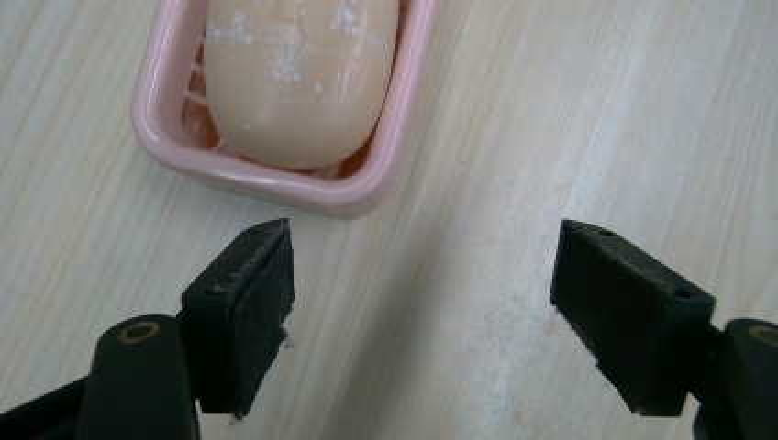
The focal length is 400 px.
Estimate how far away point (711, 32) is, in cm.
15.9
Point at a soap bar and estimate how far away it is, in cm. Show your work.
Location: (301, 52)
Endpoints: (206, 84), (388, 84)
Span in the image = 388 - 206 = 182 px
True span ~ 5.4 cm
Depth = focal length * true span / span in the image = 400 * 5.4 / 182 = 11.9 cm
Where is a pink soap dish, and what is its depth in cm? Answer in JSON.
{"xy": [338, 189], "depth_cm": 12.1}
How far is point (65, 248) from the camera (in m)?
0.15
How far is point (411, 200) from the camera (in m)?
0.15
